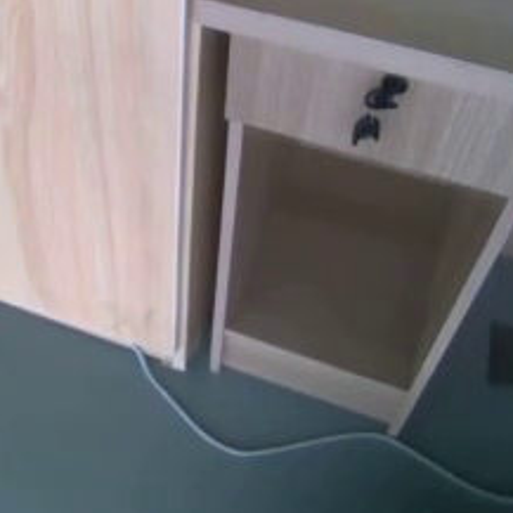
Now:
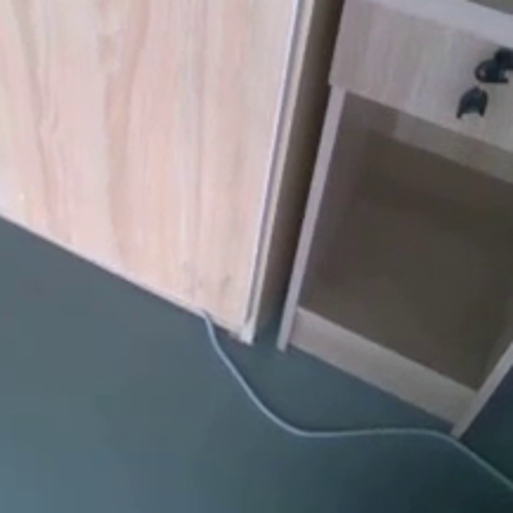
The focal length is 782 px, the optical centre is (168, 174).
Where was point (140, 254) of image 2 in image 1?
[61, 296]
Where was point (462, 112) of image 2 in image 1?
[357, 138]
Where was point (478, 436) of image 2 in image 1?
[414, 431]
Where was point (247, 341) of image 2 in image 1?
[179, 368]
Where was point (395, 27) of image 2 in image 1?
[283, 61]
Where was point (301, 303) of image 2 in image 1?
[228, 326]
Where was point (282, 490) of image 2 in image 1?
out of view
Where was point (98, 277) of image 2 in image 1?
[21, 321]
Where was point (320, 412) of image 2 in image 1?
[258, 430]
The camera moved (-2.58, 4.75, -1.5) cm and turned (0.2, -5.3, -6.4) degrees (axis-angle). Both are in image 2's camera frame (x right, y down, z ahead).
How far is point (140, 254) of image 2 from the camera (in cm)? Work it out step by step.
In image 1: (61, 296)
Lens distortion: small
Without the rotation = (61, 296) rotated by (-0.2, 5.3, 6.4) degrees = (121, 289)
Shift in y = 289 − 254 = 35 px
Pixels from centre = 289 − 174 = 115 px
Depth = (focal length × move down − pixels from centre × move ahead) / shift = (782 × 4.75 − 115 × (-1.5)) / 35 = (3714.5 − (-172.5)) / 35 = 3887 / 35 = 111.1 cm
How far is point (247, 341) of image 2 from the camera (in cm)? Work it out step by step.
In image 1: (179, 368)
Lens distortion: small
Without the rotation = (179, 368) rotated by (-0.2, 5.3, 6.4) degrees = (230, 376)
Shift in y = 376 − 341 = 35 px
Pixels from centre = 376 − 174 = 202 px
Depth = (focal length × move down − pixels from centre × move ahead) / shift = (782 × 4.75 − 202 × (-1.5)) / 35 = (3714.5 − (-303)) / 35 = 4017.5 / 35 = 114.8 cm
